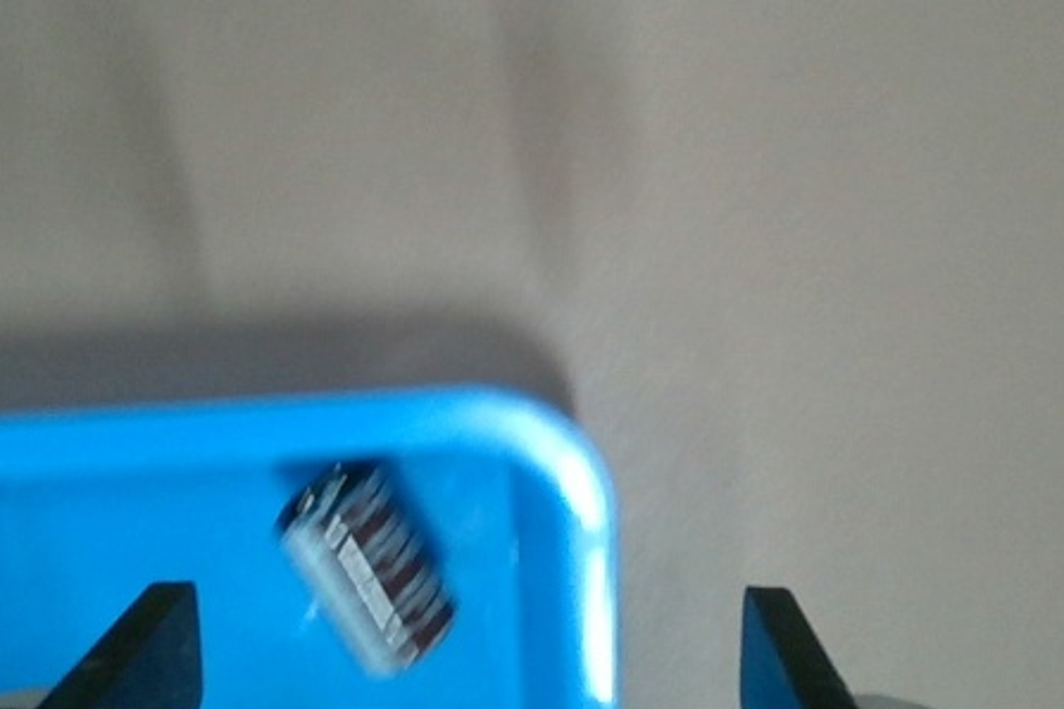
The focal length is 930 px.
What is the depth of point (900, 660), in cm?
28.4
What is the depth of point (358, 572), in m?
0.240
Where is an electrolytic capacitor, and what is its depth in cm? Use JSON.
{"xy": [346, 534], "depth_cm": 23.8}
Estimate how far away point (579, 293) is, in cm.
24.5
